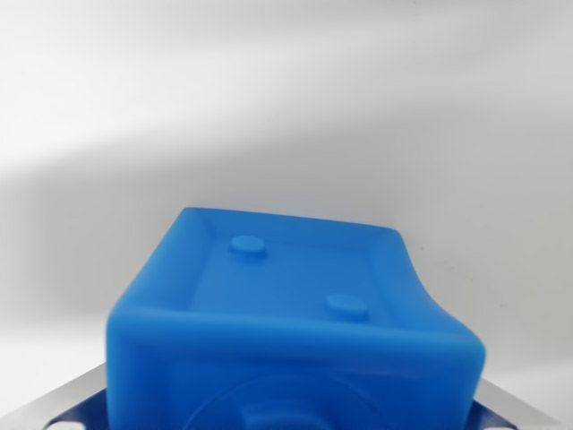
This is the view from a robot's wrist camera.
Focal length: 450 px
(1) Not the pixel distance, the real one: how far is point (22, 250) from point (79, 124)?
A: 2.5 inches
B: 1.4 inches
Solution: B
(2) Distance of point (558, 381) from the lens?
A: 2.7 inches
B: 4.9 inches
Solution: B
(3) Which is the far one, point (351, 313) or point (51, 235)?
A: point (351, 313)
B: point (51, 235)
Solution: B
